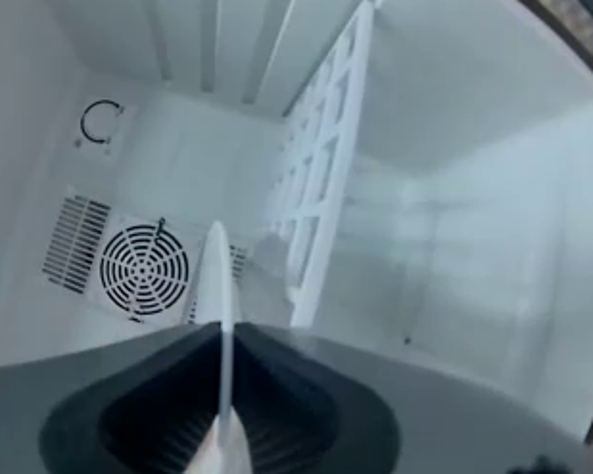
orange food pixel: not in view
